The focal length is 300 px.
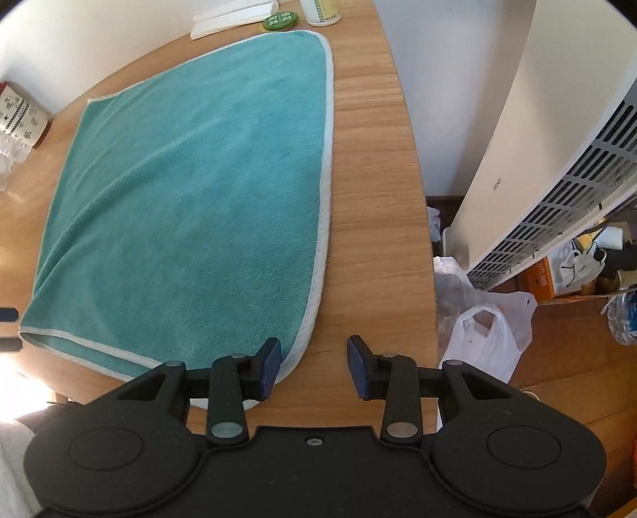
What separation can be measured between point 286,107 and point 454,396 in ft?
0.731

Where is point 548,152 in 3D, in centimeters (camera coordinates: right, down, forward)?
(23.5, -12.7, 22.0)

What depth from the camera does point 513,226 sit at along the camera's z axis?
345 millimetres

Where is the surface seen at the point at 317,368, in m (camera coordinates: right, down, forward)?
(-0.003, 0.055, 0.166)

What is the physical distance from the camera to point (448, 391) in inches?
2.93

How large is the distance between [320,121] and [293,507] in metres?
0.220

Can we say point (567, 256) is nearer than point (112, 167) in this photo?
No

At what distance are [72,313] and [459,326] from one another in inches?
25.23

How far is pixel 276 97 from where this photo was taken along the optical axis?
0.210m

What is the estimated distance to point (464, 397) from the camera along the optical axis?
6.5 centimetres

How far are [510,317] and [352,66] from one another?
577mm

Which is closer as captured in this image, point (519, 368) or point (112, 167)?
point (112, 167)

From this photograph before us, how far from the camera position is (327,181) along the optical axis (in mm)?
187

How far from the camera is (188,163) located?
0.207 metres

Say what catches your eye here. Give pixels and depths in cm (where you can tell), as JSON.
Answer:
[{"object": "water bottle", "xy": [625, 316]}, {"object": "wooden table", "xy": [370, 167], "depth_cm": 18.5}]

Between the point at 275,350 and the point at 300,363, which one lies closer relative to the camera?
the point at 275,350

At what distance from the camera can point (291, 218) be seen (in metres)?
0.185

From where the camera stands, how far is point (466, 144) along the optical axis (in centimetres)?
54.9
